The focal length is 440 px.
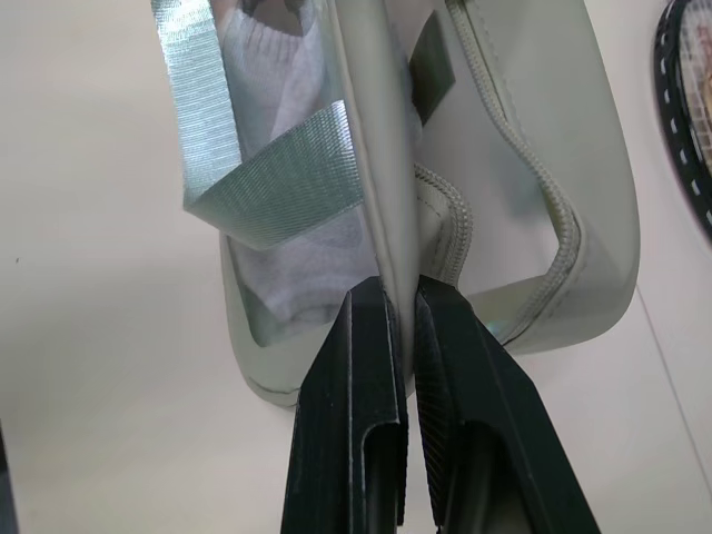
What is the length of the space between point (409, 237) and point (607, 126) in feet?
0.223

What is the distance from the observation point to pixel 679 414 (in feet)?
0.971

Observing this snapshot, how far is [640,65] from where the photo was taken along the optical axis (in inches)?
14.70

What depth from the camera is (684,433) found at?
11.57 inches

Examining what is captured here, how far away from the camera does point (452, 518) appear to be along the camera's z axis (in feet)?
0.219

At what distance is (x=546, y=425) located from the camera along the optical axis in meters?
0.061

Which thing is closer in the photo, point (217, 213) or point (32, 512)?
point (217, 213)

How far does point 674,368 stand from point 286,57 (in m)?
0.327

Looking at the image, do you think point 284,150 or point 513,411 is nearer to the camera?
point 513,411

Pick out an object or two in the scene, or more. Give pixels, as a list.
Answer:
- open zip (555, 221)

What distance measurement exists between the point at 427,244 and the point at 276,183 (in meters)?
0.038

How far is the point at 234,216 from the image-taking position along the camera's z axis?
121mm

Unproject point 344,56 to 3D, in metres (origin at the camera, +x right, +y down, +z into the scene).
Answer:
(-0.001, -0.038, 0.079)

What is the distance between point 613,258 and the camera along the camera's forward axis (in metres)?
0.096

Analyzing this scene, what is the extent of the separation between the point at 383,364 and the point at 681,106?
423 mm

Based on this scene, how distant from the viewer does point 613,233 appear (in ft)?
0.323

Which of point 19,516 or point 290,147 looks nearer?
point 290,147

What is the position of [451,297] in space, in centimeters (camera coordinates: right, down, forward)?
(1.7, 0.5, 7.6)
